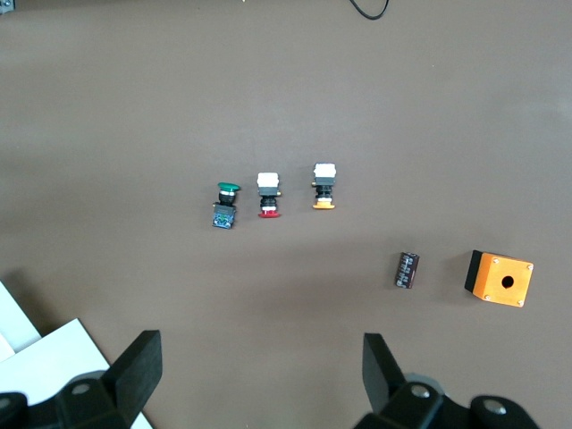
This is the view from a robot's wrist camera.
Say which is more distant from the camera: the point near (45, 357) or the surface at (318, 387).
the surface at (318, 387)
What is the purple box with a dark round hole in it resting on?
The box is orange, not purple; it's on the grey-brown surface.
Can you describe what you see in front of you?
A plain grey-brown surface holds a row of three small push-button parts, a dark cylindrical component with pale markings, and an orange and black box with a hole in its face. Part of a white object shows at the lower left, and black gripper parts reach in along the bottom edge.
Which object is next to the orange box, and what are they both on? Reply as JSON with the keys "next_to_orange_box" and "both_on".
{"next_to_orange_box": "dark cylindrical component", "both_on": "grey-brown surface"}
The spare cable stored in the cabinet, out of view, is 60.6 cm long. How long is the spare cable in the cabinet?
60.6 cm
